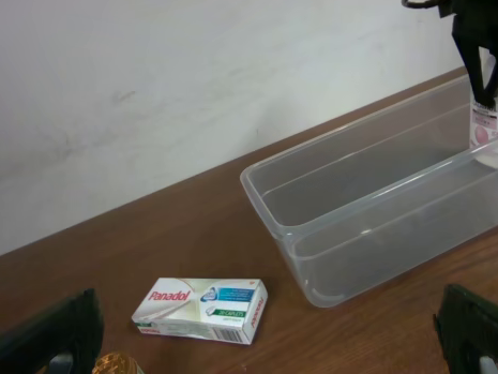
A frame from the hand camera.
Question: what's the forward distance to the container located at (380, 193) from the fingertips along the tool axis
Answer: The container located at (380, 193): 155 millimeters.

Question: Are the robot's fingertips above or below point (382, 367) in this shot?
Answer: In the shot, the robot's fingertips are above point (382, 367).

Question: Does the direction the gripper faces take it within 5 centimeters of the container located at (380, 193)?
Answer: No.

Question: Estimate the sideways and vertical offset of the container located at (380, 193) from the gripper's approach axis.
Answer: Shift 79 millimeters to the right and 48 millimeters down.

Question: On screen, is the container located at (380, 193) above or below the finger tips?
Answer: The container located at (380, 193) appears above the finger tips in the frame.

